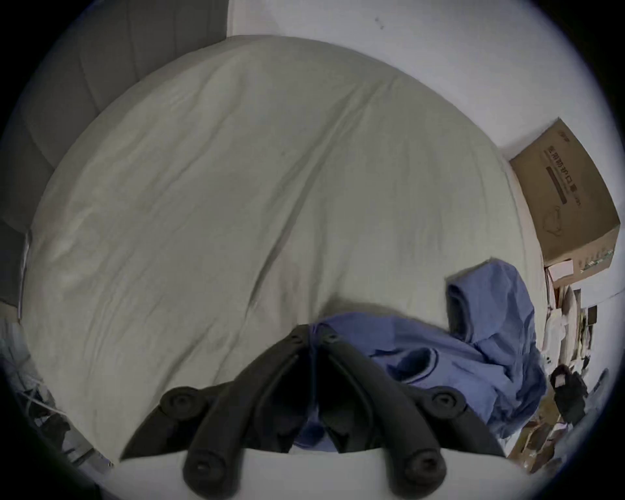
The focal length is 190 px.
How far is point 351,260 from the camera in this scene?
0.14m

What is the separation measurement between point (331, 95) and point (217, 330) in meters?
0.31

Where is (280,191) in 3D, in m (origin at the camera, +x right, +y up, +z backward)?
(-0.026, 0.047, -0.141)

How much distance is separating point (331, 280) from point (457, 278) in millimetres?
144

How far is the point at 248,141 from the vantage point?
151 millimetres

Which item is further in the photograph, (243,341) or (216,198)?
(216,198)

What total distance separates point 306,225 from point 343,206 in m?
0.04

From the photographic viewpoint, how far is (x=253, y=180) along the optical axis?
13.9 cm

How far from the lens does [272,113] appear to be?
6.69 inches

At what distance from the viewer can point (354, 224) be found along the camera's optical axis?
14.6cm

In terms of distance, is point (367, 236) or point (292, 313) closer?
point (292, 313)

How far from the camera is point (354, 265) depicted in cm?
13.6

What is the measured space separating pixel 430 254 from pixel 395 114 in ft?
0.80

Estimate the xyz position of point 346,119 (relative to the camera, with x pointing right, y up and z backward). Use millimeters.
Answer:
(42, 165, -193)

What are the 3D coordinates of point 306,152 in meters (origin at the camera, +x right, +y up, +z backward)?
(-0.006, 0.093, -0.159)

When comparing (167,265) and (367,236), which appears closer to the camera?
(167,265)

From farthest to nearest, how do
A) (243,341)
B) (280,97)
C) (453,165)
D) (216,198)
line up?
1. (453,165)
2. (280,97)
3. (216,198)
4. (243,341)

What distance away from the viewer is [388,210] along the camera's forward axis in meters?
0.16

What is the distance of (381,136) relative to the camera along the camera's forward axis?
7.75 inches

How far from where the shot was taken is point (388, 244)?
0.15 meters

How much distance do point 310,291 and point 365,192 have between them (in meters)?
0.10

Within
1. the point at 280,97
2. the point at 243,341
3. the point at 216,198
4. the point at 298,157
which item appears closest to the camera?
the point at 243,341

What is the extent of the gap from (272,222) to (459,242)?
8.15 inches
